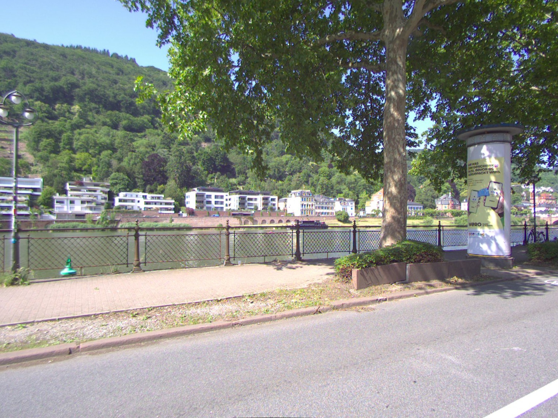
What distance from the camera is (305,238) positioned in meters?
11.5

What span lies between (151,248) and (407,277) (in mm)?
6482

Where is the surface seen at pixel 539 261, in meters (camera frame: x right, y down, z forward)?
(8.61, 1.68, 11.42)

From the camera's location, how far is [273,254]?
435 inches

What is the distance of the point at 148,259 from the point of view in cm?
895

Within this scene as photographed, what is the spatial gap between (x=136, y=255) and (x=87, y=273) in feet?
3.94

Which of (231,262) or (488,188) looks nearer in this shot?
(231,262)

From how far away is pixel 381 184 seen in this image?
30.1ft

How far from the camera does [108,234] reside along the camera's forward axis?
8565 mm

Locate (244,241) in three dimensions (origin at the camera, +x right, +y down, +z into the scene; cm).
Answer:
(-105, 94, 1041)

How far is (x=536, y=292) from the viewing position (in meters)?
7.14

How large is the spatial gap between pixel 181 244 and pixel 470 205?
29.9 ft

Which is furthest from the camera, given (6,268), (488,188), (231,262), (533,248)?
(533,248)

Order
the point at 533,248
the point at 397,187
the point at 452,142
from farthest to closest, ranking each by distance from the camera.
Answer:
1. the point at 452,142
2. the point at 533,248
3. the point at 397,187

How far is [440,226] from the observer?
1538 cm

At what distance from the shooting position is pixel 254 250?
10.5 metres

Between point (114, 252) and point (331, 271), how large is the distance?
17.6 feet

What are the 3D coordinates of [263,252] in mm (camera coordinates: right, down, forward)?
(-490, 1311, 10669)

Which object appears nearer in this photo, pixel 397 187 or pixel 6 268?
pixel 6 268

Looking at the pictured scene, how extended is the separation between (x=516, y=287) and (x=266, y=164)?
6811 millimetres

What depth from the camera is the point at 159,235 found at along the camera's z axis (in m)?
9.03

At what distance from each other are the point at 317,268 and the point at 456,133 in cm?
676
